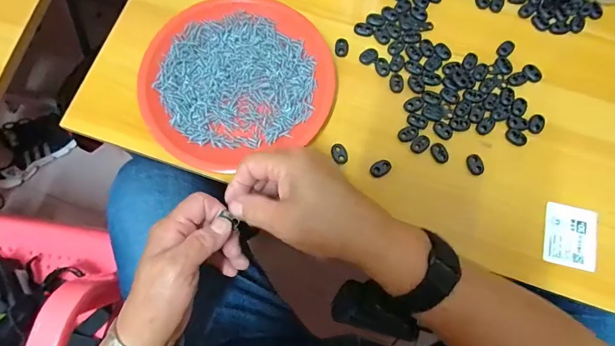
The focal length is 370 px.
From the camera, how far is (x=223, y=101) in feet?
1.256

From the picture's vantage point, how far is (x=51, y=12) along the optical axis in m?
0.895

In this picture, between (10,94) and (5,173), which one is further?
(10,94)

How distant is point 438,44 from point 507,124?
0.114m

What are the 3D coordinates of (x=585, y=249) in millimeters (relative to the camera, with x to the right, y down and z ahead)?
(270, 74, 355)

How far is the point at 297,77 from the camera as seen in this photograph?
388mm

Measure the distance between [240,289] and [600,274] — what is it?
1.174ft

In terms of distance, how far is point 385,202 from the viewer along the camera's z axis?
371mm

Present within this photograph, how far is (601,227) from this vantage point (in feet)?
1.185

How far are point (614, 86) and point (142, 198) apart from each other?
0.510 m

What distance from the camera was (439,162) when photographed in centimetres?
37.4

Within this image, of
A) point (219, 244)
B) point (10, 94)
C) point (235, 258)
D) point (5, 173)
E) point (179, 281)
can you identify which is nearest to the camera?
point (179, 281)

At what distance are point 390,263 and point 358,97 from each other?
8.07 inches

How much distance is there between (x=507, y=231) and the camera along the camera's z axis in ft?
1.174

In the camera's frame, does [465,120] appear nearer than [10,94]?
Yes

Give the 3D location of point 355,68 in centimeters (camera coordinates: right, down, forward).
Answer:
(5.3, -11.5, 40.1)

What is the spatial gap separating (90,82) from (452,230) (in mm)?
412

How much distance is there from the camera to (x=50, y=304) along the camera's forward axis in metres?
0.351

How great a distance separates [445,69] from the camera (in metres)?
0.399

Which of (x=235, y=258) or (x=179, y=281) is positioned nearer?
(x=179, y=281)

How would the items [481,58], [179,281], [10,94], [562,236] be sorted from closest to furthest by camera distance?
1. [179,281]
2. [562,236]
3. [481,58]
4. [10,94]

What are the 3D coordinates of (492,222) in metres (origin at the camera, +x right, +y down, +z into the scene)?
(0.183, 0.049, 0.361)

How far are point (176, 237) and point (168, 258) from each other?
0.066ft
